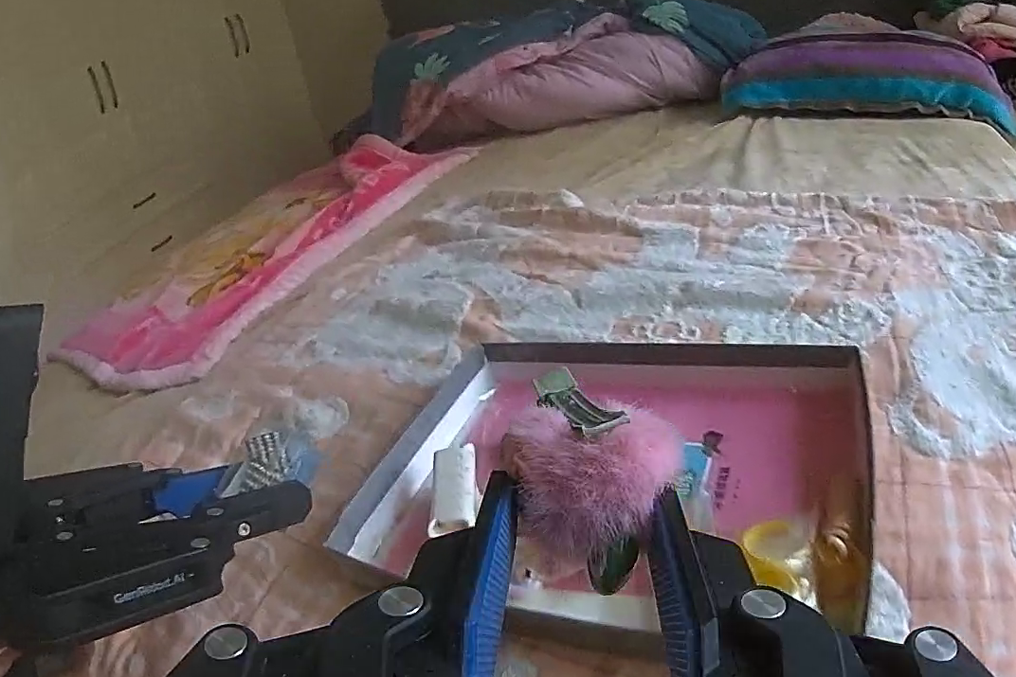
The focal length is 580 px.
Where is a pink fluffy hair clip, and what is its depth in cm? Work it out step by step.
Position in the image: (587, 493)
Edge pixels: (521, 499), (681, 452)
Span in pixels = √((681 − 521)² + (499 − 452)²) = 167 px
Actual span ≈ 3.3 cm
Depth = focal length × actual span ÷ span in pixels = 580 × 3.3 ÷ 167 = 11.5 cm
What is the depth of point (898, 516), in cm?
29.1
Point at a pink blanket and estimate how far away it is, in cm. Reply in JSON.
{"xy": [166, 330], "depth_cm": 77.5}
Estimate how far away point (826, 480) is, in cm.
32.4
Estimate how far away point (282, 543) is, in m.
0.370
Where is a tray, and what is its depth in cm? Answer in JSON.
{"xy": [787, 412], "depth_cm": 38.5}
